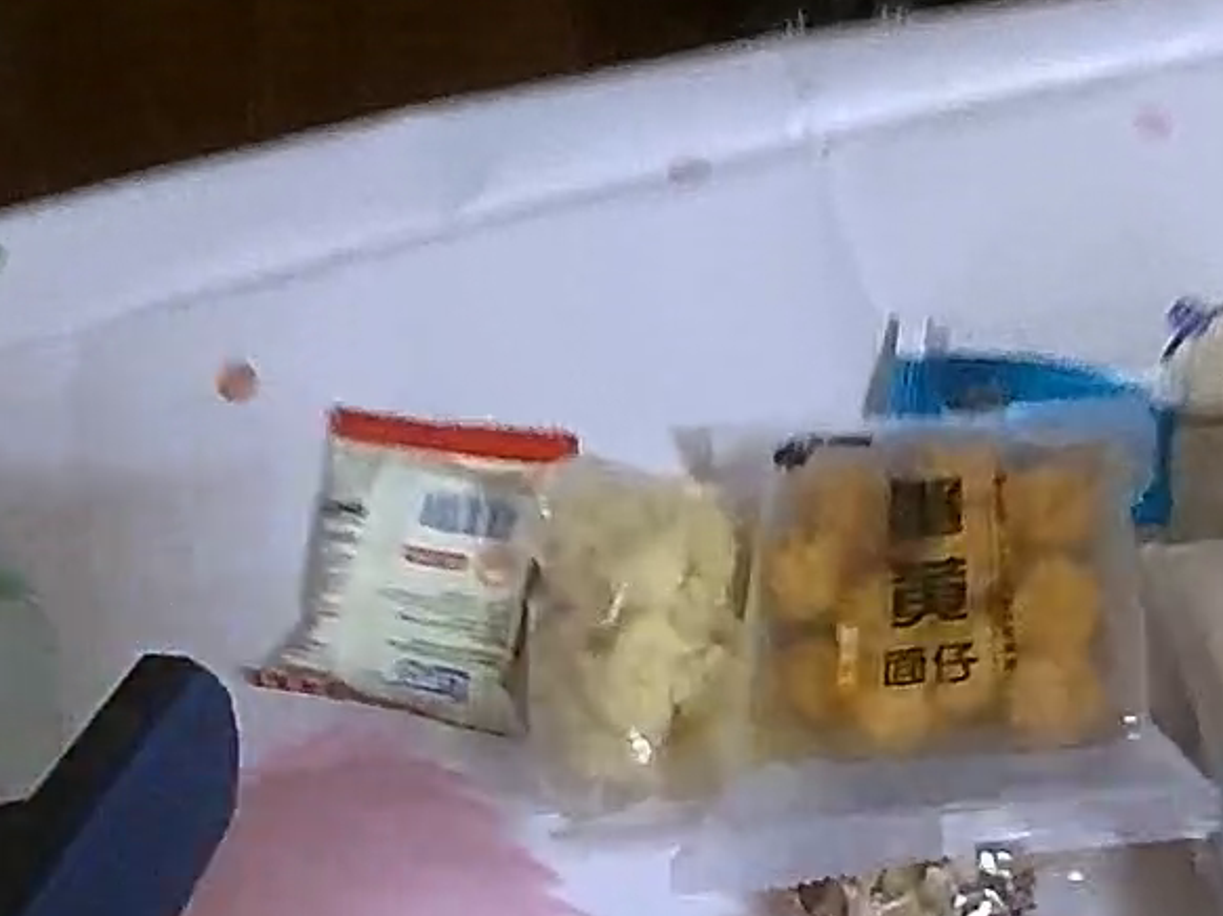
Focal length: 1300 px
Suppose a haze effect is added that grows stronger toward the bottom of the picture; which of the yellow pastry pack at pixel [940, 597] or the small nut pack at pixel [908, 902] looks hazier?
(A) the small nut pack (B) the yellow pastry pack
A
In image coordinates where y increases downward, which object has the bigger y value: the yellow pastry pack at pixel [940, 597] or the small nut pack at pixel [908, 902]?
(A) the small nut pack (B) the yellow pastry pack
A
